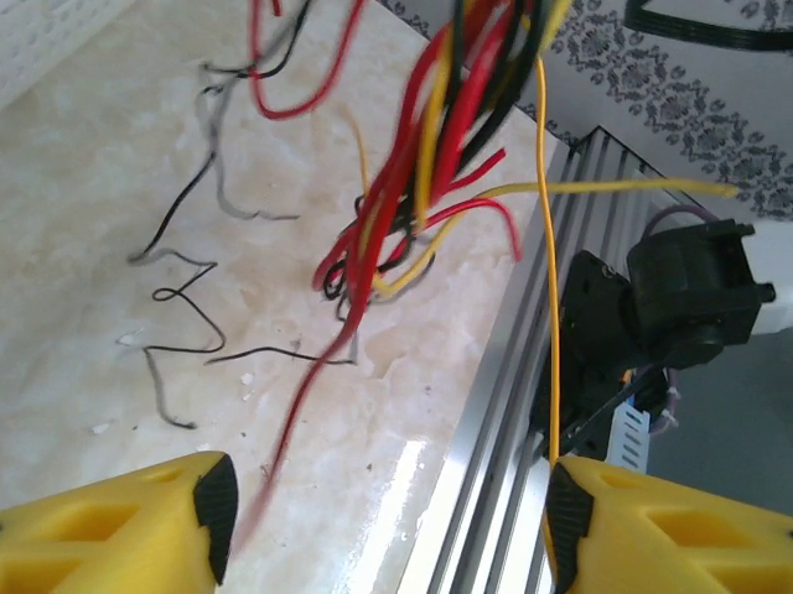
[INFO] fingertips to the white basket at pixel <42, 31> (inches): 13.9
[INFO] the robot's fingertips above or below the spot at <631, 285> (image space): below
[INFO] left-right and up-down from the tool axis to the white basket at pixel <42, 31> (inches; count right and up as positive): -8.4, 3.6
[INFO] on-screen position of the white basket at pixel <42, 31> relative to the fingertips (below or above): above
